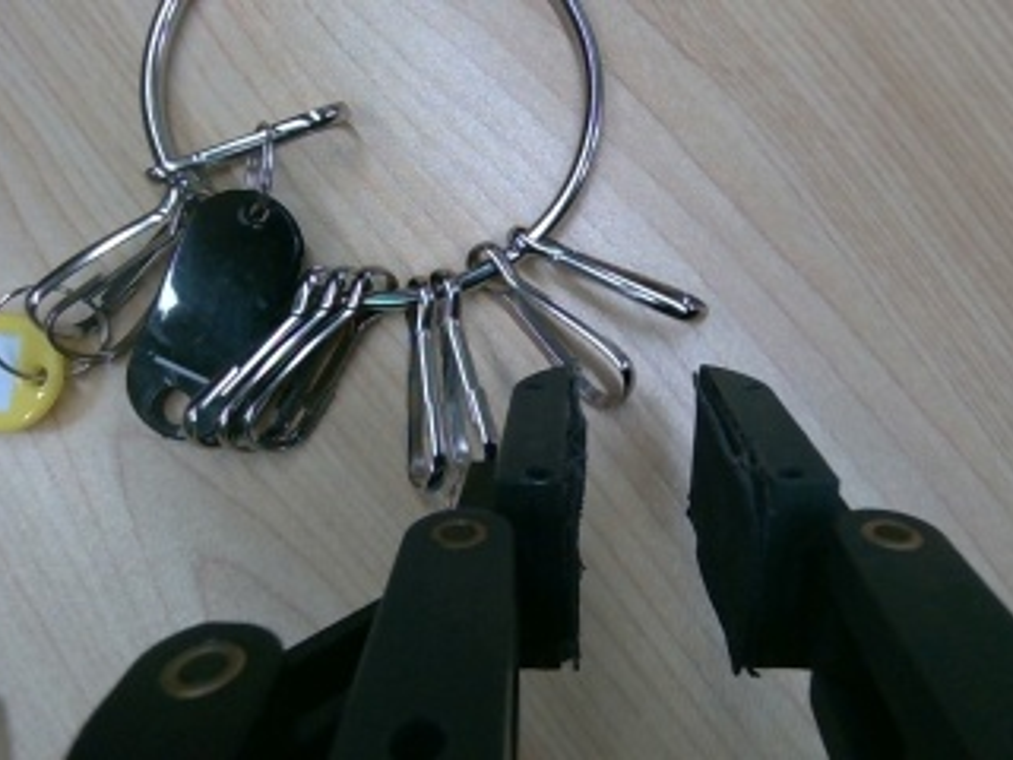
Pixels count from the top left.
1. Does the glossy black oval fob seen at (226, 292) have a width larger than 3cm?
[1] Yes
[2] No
2
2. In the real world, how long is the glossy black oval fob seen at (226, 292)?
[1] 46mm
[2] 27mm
1
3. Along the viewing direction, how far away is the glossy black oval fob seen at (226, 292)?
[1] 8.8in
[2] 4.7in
2
